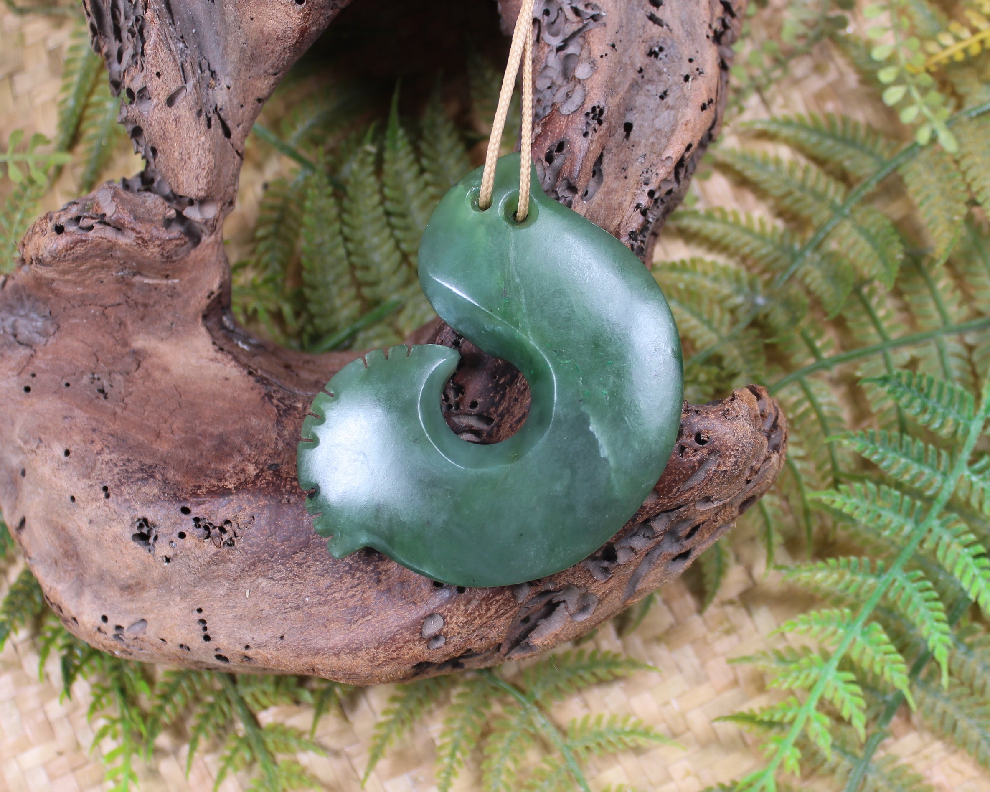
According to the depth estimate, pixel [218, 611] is 17.5 centimeters from the camera.
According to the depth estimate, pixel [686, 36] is 18.5 centimeters from the camera.
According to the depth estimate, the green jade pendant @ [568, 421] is 16.1 centimeters from the camera.
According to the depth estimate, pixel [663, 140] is 18.3 centimeters from the camera.
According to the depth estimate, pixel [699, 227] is 23.5 centimeters from the camera.
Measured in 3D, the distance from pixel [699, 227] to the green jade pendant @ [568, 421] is 9.0 centimeters.
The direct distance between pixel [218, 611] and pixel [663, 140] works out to 10.7 centimeters.
